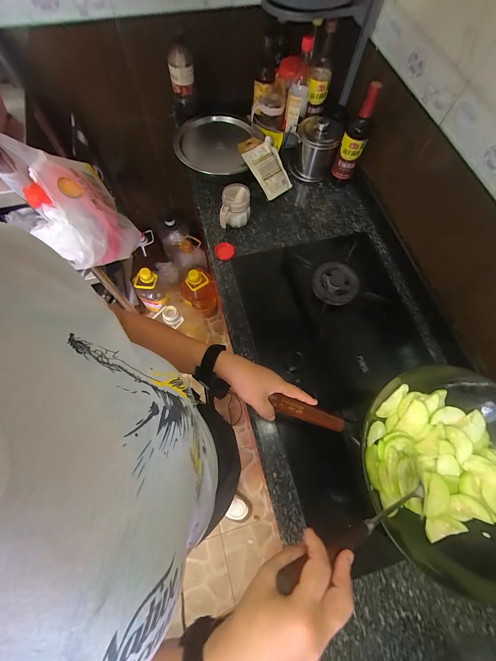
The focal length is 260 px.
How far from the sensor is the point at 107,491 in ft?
0.58

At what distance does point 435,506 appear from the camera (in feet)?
1.56

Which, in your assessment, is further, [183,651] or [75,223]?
[75,223]

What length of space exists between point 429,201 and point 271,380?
0.81m

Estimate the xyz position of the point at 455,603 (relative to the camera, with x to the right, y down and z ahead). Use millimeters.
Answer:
(416, 546, 518)

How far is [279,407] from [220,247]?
0.53 metres

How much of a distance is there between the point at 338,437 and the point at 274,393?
0.39 m

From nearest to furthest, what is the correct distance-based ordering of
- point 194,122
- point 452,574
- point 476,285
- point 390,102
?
point 452,574
point 390,102
point 476,285
point 194,122

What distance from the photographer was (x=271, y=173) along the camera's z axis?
32.70 inches

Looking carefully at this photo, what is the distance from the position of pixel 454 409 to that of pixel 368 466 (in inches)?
8.80

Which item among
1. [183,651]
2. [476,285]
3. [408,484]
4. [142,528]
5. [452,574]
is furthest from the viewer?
[476,285]

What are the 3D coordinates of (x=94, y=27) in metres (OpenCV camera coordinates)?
(-0.449, -0.888, 0.762)

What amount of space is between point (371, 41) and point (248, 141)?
40.8 cm

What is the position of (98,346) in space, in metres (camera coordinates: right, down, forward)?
(-0.132, 0.014, 0.230)

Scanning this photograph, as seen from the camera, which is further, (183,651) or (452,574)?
(452,574)

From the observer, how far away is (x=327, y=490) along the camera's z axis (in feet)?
2.20

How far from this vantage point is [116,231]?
724 millimetres

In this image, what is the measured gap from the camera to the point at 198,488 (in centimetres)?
29.0

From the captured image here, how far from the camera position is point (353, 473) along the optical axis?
659 mm

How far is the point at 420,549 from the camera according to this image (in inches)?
16.60

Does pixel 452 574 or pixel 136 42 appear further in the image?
pixel 136 42

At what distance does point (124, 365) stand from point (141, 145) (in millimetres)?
1246

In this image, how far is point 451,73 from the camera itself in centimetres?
52.0
